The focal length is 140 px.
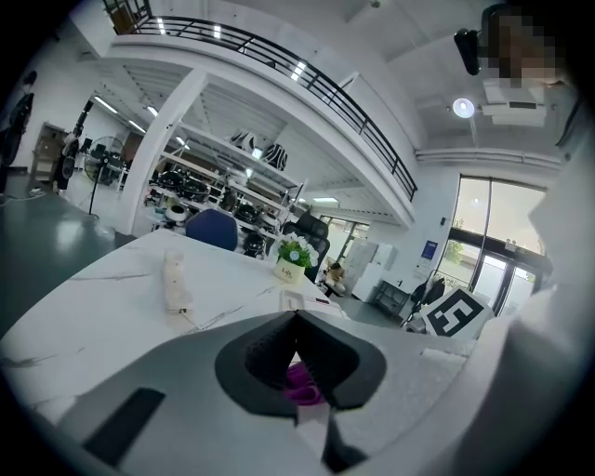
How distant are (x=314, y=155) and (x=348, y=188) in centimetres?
107.3

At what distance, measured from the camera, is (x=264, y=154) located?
1691 mm

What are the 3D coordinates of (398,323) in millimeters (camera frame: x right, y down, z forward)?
(2274, 1878, 2412)

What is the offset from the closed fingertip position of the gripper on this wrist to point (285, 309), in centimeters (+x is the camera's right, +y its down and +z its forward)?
(-2.7, 8.6, 15.1)

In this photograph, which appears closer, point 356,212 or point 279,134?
point 279,134

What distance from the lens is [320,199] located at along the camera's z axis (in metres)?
4.594

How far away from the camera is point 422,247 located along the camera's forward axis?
2.738 meters

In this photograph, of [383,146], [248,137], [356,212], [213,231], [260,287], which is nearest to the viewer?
[260,287]

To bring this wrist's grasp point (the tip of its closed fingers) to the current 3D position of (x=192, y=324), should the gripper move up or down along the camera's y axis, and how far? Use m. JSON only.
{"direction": "down", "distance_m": 0.088}

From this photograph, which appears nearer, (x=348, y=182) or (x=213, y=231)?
(x=213, y=231)

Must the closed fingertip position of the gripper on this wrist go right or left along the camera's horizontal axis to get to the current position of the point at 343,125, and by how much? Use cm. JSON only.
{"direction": "right", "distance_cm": 71.4}

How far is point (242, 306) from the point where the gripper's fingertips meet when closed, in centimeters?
24.8

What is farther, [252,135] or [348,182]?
[348,182]

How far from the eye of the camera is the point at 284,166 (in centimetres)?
187.2

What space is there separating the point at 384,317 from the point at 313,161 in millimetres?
3896

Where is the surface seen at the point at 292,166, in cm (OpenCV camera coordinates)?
(-8.4, -204.8, 370.6)

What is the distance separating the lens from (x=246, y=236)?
6.773 feet

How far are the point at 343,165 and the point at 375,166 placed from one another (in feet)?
1.978

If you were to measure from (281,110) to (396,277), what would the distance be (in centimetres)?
414.7

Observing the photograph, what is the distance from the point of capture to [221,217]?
1.102 meters

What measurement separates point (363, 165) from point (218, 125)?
3.550 m

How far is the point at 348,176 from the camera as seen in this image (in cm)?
291.5

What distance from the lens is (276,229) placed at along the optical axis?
205.9 centimetres

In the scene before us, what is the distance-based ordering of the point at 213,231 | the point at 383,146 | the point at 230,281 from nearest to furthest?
the point at 230,281 < the point at 213,231 < the point at 383,146

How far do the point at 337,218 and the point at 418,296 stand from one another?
364.7 centimetres

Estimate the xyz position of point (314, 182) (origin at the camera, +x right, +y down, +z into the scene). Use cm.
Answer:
(60.0, -176.1, 416.3)

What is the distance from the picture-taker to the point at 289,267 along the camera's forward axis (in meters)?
0.544
